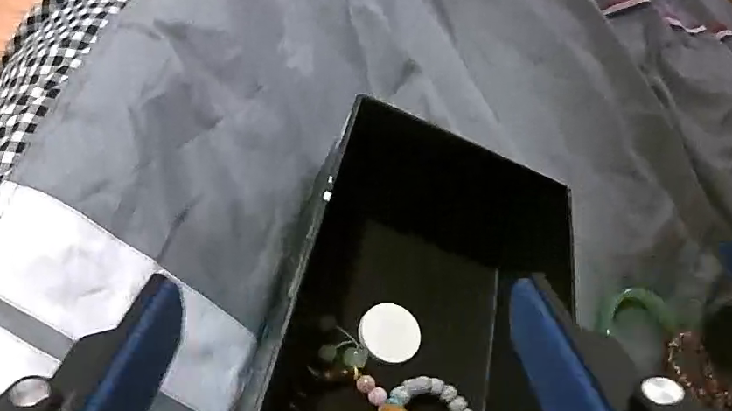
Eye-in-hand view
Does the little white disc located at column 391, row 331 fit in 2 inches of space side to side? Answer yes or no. yes
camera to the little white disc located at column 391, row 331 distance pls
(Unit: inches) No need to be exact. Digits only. 10
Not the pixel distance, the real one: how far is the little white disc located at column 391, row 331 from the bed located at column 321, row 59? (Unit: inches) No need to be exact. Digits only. 6
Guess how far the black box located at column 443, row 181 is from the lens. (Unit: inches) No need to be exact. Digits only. 11
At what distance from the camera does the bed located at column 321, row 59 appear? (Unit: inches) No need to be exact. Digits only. 13
